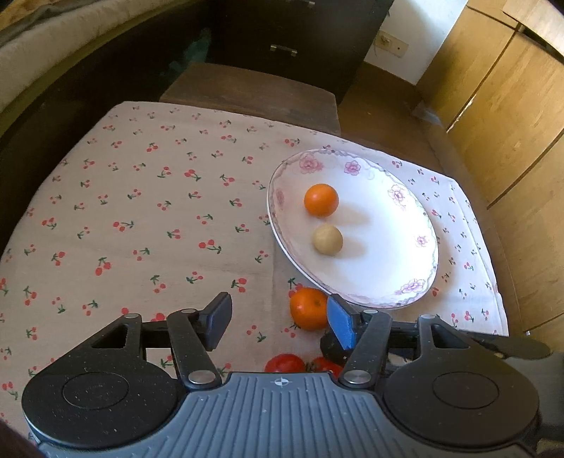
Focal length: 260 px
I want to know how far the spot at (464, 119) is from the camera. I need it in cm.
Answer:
77.9
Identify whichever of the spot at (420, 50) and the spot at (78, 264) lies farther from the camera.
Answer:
spot at (420, 50)
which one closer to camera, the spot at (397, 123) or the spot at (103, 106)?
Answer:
spot at (103, 106)
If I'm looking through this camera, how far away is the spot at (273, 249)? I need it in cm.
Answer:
23.1
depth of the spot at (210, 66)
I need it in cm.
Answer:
38.9
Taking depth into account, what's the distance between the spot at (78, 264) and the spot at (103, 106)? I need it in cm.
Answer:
28.0
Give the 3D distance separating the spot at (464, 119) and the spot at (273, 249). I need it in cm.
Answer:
102.7
